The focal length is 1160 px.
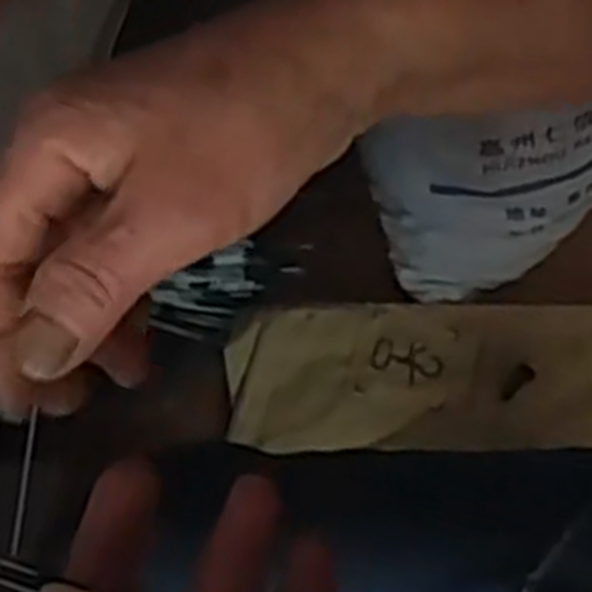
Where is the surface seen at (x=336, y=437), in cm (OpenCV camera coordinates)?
(4.0, 14.0, 117.3)

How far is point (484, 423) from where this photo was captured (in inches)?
46.07

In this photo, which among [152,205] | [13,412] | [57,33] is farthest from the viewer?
[57,33]

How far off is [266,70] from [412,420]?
3.019 feet

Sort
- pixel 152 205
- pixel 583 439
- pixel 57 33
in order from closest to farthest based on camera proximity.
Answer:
1. pixel 152 205
2. pixel 57 33
3. pixel 583 439

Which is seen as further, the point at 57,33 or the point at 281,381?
the point at 281,381

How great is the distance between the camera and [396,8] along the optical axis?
29.4 cm

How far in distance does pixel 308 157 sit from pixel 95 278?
62 mm

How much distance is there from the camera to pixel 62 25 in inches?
16.44

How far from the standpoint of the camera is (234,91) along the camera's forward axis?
284 millimetres

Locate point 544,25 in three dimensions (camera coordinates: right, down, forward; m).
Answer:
(0.068, -0.074, 0.309)

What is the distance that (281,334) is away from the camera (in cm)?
120.1

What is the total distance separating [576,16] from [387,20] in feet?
0.182

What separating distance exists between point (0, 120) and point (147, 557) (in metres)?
0.198

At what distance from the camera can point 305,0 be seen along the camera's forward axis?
295mm

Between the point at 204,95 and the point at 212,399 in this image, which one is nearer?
the point at 204,95

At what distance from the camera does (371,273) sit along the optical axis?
123.8 cm

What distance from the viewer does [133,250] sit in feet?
0.930

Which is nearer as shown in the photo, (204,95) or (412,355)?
(204,95)

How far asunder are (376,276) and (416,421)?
6.37 inches

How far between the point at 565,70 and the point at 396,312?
0.901m

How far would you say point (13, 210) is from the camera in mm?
298

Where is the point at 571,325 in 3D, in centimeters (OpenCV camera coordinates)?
(28.3, 2.9, 119.5)
